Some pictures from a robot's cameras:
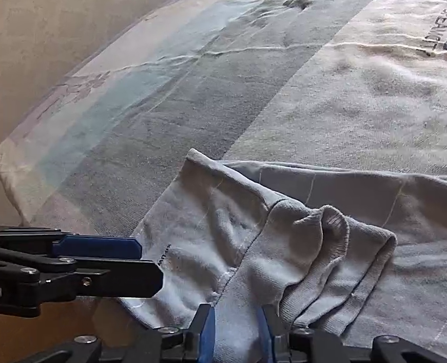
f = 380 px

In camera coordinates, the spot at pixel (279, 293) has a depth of 7 in.
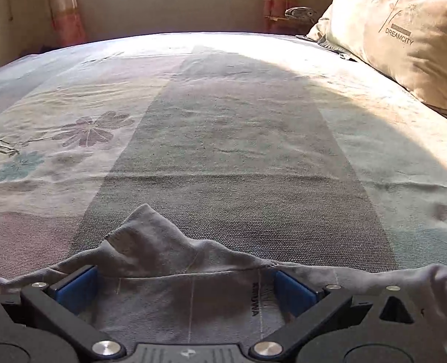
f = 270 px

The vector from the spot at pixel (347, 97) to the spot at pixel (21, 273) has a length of 21 in.
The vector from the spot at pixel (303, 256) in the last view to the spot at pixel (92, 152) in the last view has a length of 9 in.
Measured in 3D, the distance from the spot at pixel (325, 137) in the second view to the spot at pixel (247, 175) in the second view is 5 in.
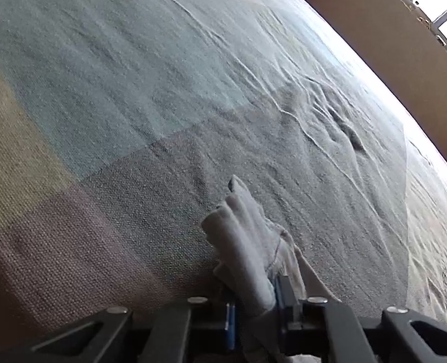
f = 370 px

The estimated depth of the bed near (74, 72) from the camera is 8 in.
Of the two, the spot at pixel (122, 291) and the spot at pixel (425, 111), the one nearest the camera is the spot at pixel (122, 291).
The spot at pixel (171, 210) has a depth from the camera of 8 in.
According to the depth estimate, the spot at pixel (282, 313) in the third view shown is 4 in from the camera.
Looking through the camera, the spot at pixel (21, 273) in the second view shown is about 6 in away.
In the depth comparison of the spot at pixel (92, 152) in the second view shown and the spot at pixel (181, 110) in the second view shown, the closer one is the spot at pixel (92, 152) in the second view shown.
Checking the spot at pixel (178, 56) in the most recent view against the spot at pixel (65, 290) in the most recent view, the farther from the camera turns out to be the spot at pixel (178, 56) in the most recent view.
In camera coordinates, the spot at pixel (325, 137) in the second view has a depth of 12 in.
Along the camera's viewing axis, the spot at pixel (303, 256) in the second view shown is 7 in out.
